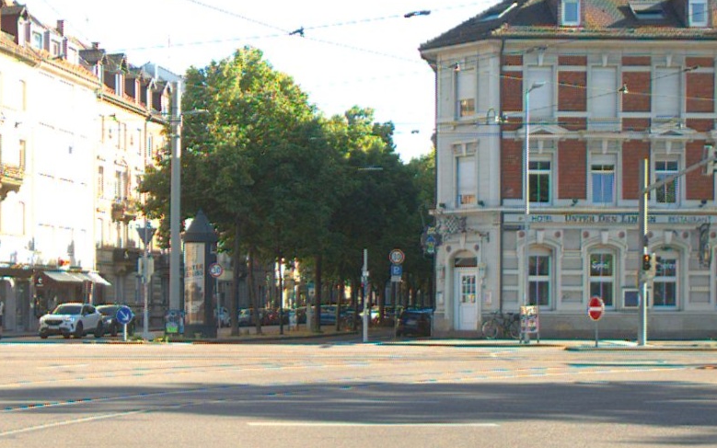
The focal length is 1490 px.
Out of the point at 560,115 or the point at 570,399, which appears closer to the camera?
the point at 570,399

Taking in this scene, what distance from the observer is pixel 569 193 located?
59.3 metres

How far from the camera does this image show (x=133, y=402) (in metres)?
19.2

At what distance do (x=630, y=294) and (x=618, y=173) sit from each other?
4.53m

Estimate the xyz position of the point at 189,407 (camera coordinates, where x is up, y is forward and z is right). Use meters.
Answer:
(-2.19, 18.39, -2.11)

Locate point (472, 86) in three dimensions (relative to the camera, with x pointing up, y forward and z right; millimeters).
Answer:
(5164, 60077, 4465)

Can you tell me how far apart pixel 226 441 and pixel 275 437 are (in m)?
0.73

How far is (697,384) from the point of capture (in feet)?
80.2

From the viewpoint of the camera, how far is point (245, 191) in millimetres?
68679

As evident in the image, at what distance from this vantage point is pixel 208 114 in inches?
2663

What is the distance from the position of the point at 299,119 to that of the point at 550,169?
1513 cm

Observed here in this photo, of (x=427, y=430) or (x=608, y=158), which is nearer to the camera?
(x=427, y=430)

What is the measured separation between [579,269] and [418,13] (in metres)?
37.3

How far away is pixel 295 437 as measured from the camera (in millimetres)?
15143

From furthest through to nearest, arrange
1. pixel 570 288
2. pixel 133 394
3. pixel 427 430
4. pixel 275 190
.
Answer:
1. pixel 275 190
2. pixel 570 288
3. pixel 133 394
4. pixel 427 430

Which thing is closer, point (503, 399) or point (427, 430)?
point (427, 430)

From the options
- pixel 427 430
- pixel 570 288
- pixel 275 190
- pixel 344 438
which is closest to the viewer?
pixel 344 438

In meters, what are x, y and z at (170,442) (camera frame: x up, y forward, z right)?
(-2.03, 14.34, -1.83)

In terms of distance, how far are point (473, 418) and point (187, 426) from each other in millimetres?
3759

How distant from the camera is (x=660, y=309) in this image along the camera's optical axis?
59540 millimetres

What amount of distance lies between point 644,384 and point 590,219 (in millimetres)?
34930

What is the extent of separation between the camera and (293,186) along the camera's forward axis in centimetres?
6914

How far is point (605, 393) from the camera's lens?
22577 mm
